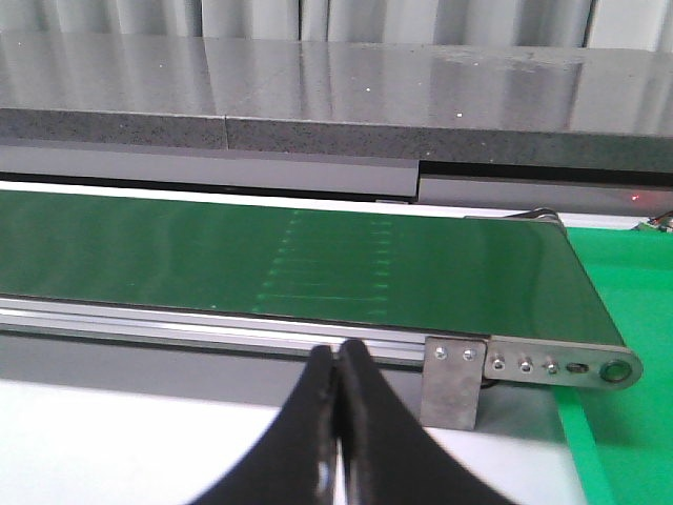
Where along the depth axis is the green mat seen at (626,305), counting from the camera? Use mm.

440mm.

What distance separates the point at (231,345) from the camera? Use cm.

32.5cm.

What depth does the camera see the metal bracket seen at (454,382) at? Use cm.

30.7cm.

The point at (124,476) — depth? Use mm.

296mm.

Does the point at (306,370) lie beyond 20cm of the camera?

No.

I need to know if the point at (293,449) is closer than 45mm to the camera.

No.

